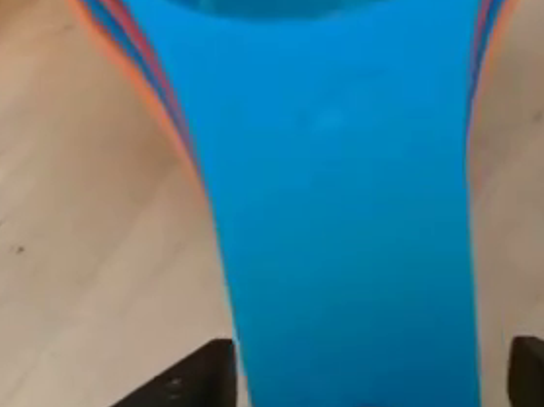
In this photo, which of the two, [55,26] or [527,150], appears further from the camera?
[55,26]

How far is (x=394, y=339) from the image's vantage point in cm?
8.8

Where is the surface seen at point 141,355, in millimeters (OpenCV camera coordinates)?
(-30, 35, 143)

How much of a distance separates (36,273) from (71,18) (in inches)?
2.84

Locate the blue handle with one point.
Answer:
(357, 259)

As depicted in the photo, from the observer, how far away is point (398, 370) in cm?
8.9

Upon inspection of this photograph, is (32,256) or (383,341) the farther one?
(32,256)

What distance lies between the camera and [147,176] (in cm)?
16.0

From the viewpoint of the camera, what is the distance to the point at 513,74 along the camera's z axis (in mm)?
156

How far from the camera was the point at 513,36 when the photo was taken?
6.31 inches

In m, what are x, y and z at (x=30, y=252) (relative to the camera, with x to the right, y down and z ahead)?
(-0.058, 0.012, 0.157)

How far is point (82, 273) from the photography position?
153 millimetres

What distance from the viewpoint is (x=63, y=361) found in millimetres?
145

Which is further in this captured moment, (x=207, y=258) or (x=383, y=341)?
(x=207, y=258)

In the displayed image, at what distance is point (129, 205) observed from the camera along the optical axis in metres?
0.158

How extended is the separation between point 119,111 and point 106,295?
48mm

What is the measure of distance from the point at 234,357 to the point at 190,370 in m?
0.012
